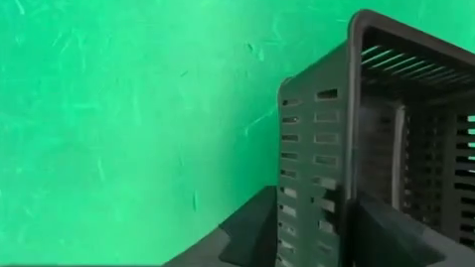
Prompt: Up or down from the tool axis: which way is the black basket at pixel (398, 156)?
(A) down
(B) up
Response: A

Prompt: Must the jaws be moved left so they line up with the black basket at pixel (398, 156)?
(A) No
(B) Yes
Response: A

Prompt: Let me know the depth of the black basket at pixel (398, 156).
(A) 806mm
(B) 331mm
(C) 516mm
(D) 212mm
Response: D

